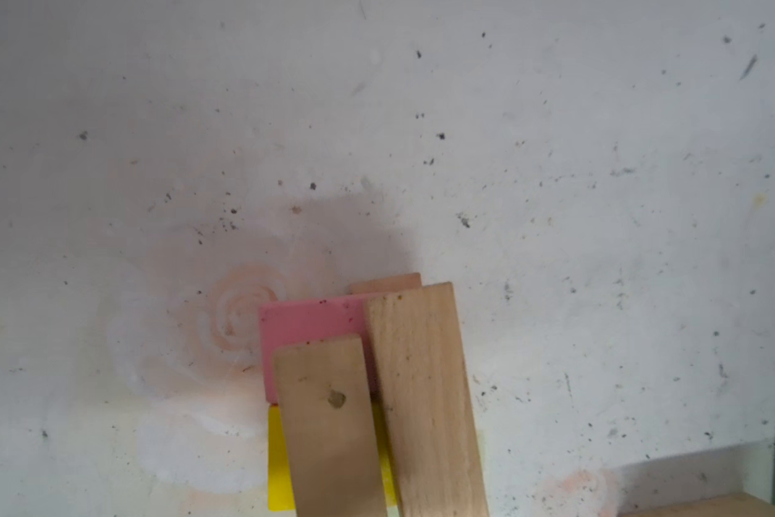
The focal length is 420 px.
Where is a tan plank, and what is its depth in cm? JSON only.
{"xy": [319, 371], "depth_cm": 11.4}
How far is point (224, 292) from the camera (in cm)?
15.1
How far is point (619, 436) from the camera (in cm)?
17.1
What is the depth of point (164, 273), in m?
0.15
